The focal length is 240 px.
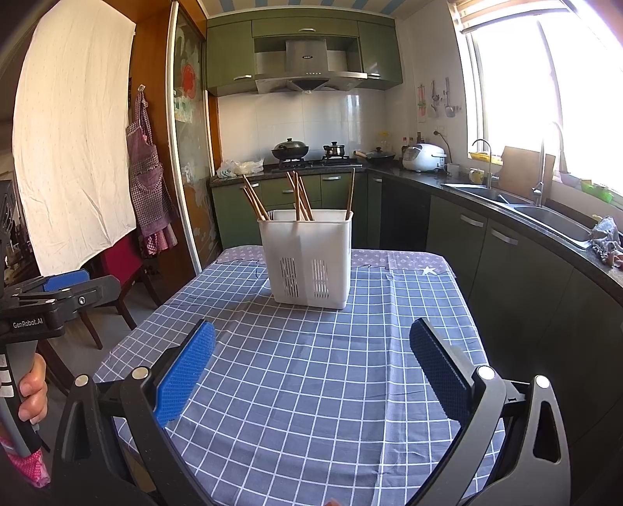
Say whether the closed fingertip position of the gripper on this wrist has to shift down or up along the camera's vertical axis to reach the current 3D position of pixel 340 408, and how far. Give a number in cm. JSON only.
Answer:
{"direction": "down", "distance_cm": 13.8}

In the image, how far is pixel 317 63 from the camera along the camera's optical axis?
5.236ft

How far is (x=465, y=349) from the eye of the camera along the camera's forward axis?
0.919ft

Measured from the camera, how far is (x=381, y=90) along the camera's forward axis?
2012 millimetres

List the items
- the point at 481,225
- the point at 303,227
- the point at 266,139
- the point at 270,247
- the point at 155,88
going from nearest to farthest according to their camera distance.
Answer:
1. the point at 303,227
2. the point at 270,247
3. the point at 481,225
4. the point at 155,88
5. the point at 266,139

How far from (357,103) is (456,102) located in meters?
1.105

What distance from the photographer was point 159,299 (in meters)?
1.552

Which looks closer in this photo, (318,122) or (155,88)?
(155,88)

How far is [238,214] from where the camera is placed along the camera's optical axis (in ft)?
6.135

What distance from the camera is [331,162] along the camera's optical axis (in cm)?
197.2

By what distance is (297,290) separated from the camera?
0.406 m

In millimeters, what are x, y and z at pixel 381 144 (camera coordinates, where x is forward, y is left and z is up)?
(2192, -736, 1157)

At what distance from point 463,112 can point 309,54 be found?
1.372 meters

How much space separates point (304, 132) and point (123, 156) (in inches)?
65.54

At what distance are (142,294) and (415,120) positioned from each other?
287.4 centimetres

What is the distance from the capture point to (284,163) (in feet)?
6.521

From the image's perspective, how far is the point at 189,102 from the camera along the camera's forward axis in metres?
1.275

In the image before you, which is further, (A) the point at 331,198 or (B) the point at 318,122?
(B) the point at 318,122

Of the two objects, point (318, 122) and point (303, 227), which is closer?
point (303, 227)

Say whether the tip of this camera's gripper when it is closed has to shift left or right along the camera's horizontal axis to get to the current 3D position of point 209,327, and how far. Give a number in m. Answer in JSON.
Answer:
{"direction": "left", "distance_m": 0.049}

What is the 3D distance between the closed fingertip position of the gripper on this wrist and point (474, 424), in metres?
0.098

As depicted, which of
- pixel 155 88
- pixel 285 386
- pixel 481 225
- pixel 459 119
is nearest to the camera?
pixel 285 386

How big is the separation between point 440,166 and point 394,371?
169.2 centimetres

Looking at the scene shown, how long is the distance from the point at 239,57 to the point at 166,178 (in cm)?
128.4

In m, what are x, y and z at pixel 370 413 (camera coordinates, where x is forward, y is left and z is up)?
(0.224, -0.069, -0.177)

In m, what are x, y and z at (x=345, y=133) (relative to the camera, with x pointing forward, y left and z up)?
(2.175, -0.367, 1.247)

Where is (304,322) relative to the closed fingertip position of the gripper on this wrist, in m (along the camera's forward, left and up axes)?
(0.251, 0.009, -0.069)
